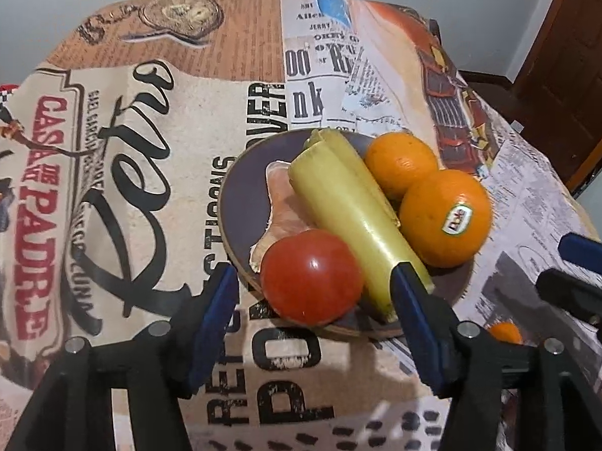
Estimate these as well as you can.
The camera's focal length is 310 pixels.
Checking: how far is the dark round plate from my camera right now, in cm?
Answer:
20.3
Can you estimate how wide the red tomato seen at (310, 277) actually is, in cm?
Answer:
4.5
